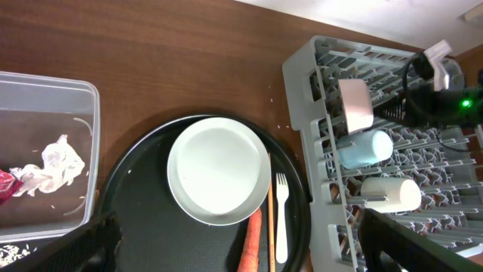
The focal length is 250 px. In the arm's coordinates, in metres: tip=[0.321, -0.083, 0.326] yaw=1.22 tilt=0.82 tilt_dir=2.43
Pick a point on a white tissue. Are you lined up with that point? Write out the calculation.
White tissue: at (64, 165)
Where the gripper would land if lowered straight down: (167, 213)
Error right in the image ≈ -0.151 m
Error up in the image ≈ 0.065 m
Image right, in the arm's axes = (cos(yaw), sin(yaw)) = (cos(1.22), sin(1.22)) = (0.344, 0.939)
Image up, in the arm's axes = (-sin(yaw), cos(yaw)) = (-0.939, 0.344)
Move = error right * image right + error up * image up = -0.151 * (0.344, 0.939) + 0.065 * (-0.939, 0.344) = (-0.113, -0.119) m
New position = tip + move = (0.321, -0.083) + (-0.113, -0.119) = (0.208, -0.202) m
Distance to move = sqrt((-0.113)^2 + (-0.119)^2) = 0.164 m
Lined up (within 0.02 m)? 0.164 >= 0.02, so no
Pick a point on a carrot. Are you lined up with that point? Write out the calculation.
Carrot: at (249, 260)
Where the gripper would land if lowered straight down: (167, 213)
Error right in the image ≈ 0.133 m
Error up in the image ≈ -0.070 m
Image right, in the arm's axes = (cos(yaw), sin(yaw)) = (cos(1.22), sin(1.22)) = (0.344, 0.939)
Image up, in the arm's axes = (-sin(yaw), cos(yaw)) = (-0.939, 0.344)
Move = error right * image right + error up * image up = 0.133 * (0.344, 0.939) + (-0.070) * (-0.939, 0.344) = (0.111, 0.101) m
New position = tip + move = (0.321, -0.083) + (0.111, 0.101) = (0.432, 0.018) m
Distance to move = sqrt(0.111^2 + 0.101^2) = 0.150 m
Lined up (within 0.02 m)? 0.150 >= 0.02, so no
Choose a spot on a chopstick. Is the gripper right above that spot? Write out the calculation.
Chopstick: at (270, 190)
Where the gripper would land if lowered straight down: (167, 213)
Error right in the image ≈ 0.184 m
Error up in the image ≈ 0.045 m
Image right, in the arm's axes = (cos(yaw), sin(yaw)) = (cos(1.22), sin(1.22)) = (0.344, 0.939)
Image up, in the arm's axes = (-sin(yaw), cos(yaw)) = (-0.939, 0.344)
Move = error right * image right + error up * image up = 0.184 * (0.344, 0.939) + 0.045 * (-0.939, 0.344) = (0.021, 0.188) m
New position = tip + move = (0.321, -0.083) + (0.021, 0.188) = (0.342, 0.105) m
Distance to move = sqrt(0.021^2 + 0.188^2) = 0.189 m
Lined up (within 0.02 m)? 0.189 >= 0.02, so no
